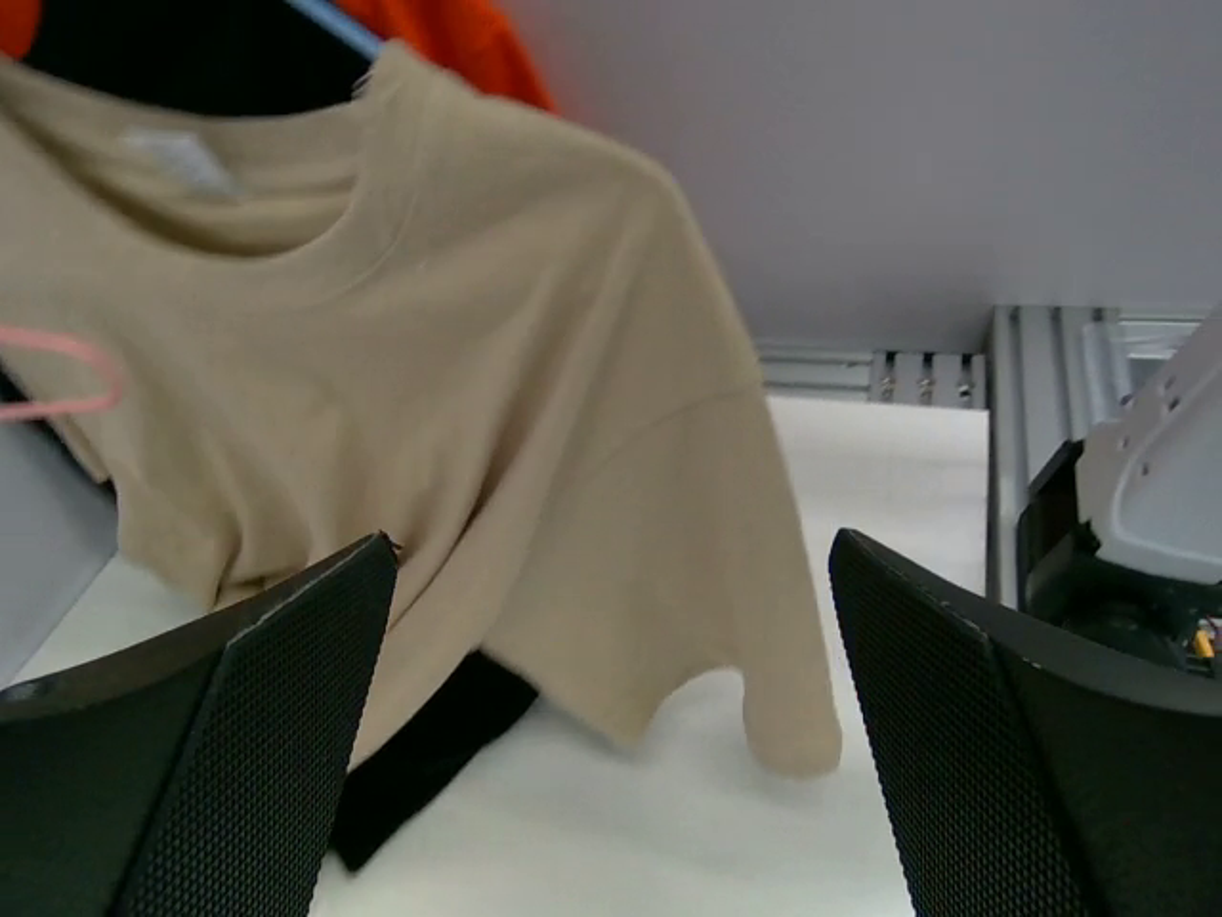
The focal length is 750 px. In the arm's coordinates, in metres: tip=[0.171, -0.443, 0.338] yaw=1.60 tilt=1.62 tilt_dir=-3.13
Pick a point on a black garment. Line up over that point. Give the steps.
Black garment: at (231, 58)
Where the gripper would land: (749, 911)
Offset right in the image: about -0.169 m
Offset up in the image: about 0.278 m
Image right, in the arm's axes = (cos(yaw), sin(yaw)) = (cos(1.60), sin(1.60)) = (-0.029, 1.000)
Image up, in the arm's axes = (-sin(yaw), cos(yaw)) = (-1.000, -0.029)
Move = offset right * image right + offset up * image up = -0.169 * (-0.029, 1.000) + 0.278 * (-1.000, -0.029) = (-0.273, -0.177) m
New position = tip + move = (0.171, -0.443) + (-0.273, -0.177) = (-0.102, -0.620) m
Distance to move = sqrt((-0.273)^2 + (-0.177)^2) = 0.325 m
Lined up to begin with (within 0.02 m)? 0.325 >= 0.02, so no
